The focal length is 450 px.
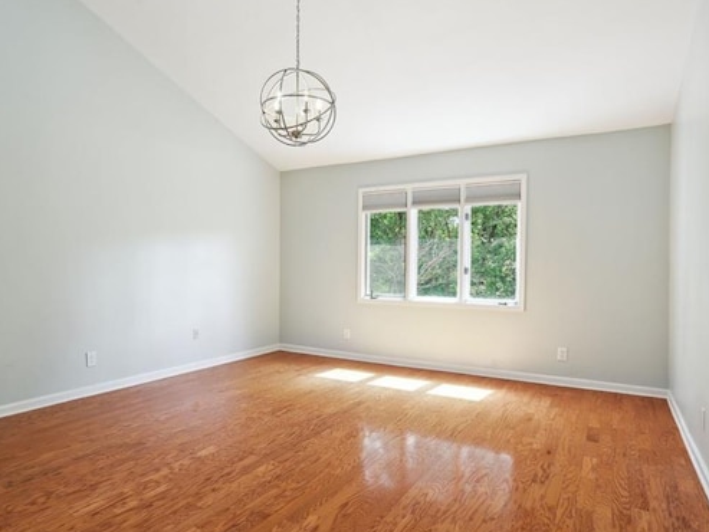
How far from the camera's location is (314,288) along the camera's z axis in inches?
236

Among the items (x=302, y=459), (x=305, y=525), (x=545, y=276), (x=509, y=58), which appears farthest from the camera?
(x=545, y=276)

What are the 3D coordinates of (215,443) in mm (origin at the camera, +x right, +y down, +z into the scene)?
(-918, 1168, 2882)

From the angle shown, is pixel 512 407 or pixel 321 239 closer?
pixel 512 407

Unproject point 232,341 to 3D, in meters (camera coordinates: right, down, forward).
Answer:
(-1.51, 0.93, 5.44)

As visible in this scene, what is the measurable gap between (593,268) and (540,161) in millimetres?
1170

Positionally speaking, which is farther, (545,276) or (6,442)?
(545,276)

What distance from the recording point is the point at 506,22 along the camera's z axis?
3346mm

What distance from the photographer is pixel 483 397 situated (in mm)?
4076

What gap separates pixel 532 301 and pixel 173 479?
12.2 feet

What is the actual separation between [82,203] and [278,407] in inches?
97.1

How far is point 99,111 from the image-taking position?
158 inches

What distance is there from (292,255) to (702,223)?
14.7ft

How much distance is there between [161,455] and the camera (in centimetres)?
268

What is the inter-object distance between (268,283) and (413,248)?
2.01 meters

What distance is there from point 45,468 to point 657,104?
5183 mm

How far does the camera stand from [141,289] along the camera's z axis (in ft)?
14.3

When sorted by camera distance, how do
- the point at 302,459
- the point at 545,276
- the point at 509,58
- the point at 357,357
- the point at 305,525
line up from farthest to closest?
1. the point at 357,357
2. the point at 545,276
3. the point at 509,58
4. the point at 302,459
5. the point at 305,525

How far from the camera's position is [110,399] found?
380 centimetres

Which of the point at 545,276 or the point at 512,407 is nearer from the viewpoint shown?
the point at 512,407

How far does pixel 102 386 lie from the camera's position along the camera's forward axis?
399 centimetres

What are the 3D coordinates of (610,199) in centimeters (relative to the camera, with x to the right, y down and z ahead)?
(237, -61, 440)

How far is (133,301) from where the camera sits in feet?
14.0
